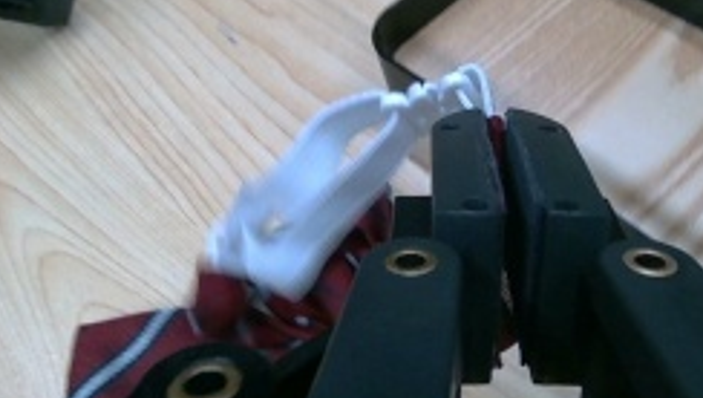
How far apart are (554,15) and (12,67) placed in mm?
242

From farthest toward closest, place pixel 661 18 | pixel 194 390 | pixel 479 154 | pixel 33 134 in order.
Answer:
pixel 33 134
pixel 661 18
pixel 479 154
pixel 194 390

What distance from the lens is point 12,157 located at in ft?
0.898

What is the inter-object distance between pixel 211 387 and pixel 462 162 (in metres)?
0.044

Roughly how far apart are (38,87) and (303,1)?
0.398 feet

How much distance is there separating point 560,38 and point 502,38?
2.2cm

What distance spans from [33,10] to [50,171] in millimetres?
79

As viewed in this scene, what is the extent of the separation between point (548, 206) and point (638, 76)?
0.163 meters

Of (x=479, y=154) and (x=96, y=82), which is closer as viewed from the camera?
(x=479, y=154)

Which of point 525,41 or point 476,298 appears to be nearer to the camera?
point 476,298

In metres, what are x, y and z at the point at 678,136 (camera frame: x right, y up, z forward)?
(0.109, 0.020, 0.196)

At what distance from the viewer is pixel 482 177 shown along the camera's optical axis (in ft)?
0.276

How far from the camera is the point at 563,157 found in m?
0.087

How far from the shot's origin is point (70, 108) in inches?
11.09

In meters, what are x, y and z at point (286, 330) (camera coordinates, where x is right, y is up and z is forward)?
(-0.019, -0.040, 0.203)

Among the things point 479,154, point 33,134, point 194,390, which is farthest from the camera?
point 33,134

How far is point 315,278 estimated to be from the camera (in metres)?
0.196

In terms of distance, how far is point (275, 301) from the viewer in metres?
0.202

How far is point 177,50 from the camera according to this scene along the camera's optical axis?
28.6cm

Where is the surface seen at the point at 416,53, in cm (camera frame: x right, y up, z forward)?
(2.5, 5.7, 24.0)

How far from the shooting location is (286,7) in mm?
284

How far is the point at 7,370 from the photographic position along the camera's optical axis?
0.225 meters
